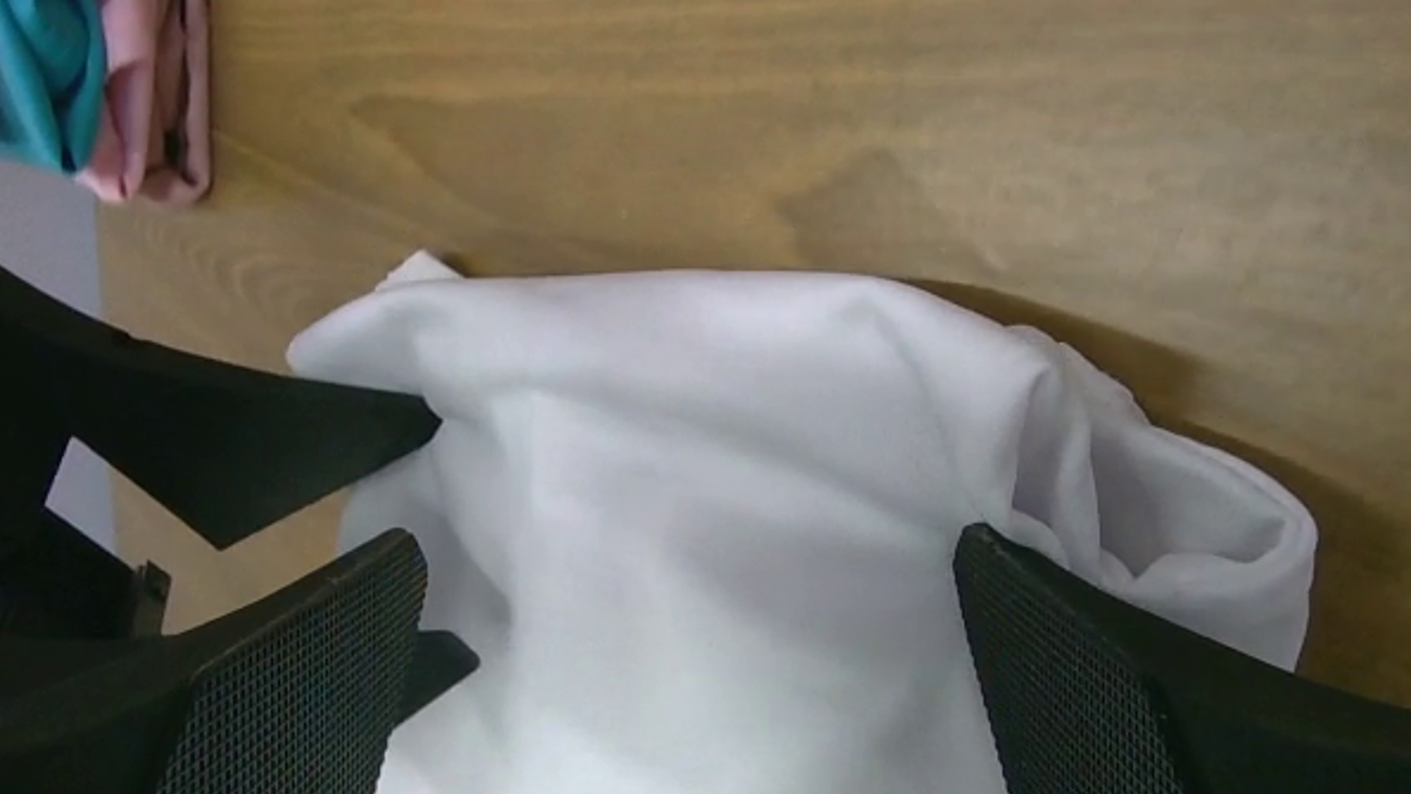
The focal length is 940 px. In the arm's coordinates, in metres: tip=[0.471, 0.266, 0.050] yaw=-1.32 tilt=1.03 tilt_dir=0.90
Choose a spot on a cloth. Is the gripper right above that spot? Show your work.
Cloth: pixel (694, 490)
Going straight down, the gripper lands at: (790, 520)
Gap right in the picture: about -0.023 m
Gap up in the picture: about 0.003 m
Picture right, in the arm's axes = (cos(yaw), sin(yaw)) = (cos(-1.32), sin(-1.32)) = (0.248, -0.969)
Picture up, in the arm's axes = (-sin(yaw), cos(yaw)) = (0.969, 0.248)
Move = gap right * picture right + gap up * picture up = -0.023 * (0.248, -0.969) + 0.003 * (0.969, 0.248) = (-0.003, 0.023) m
New position = tip + move = (0.471, 0.266) + (-0.003, 0.023) = (0.468, 0.289) m
Distance to move = sqrt((-0.003)^2 + 0.023^2) = 0.023 m
Lined up (within 0.02 m)? 0.023 >= 0.02, so no
